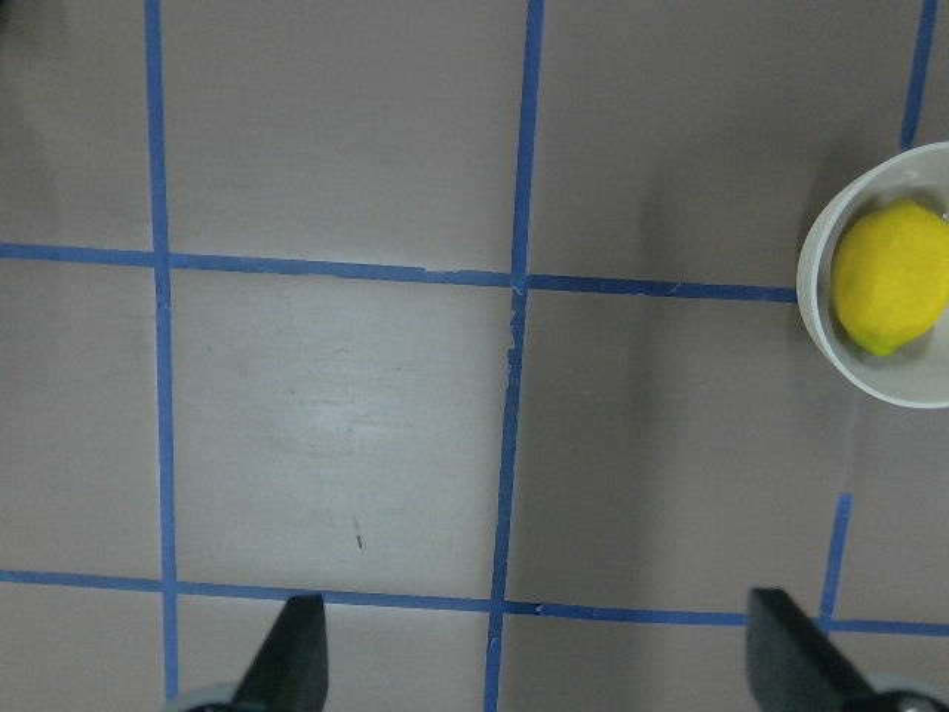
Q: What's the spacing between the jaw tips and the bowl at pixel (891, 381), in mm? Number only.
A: 362
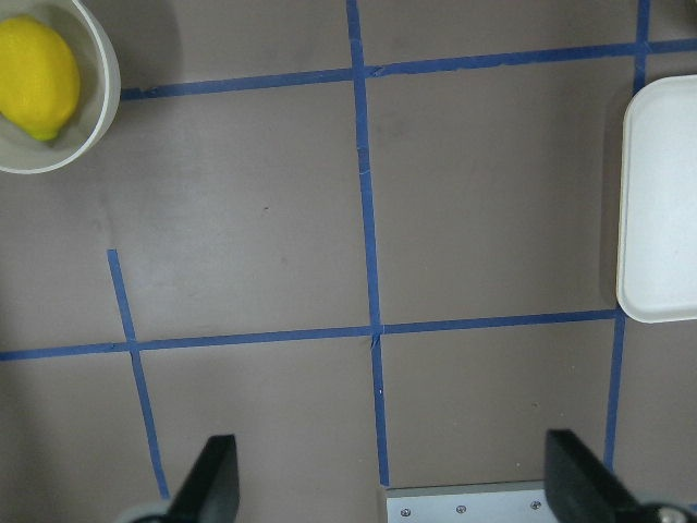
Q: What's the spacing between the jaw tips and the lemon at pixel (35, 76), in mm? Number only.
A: 390
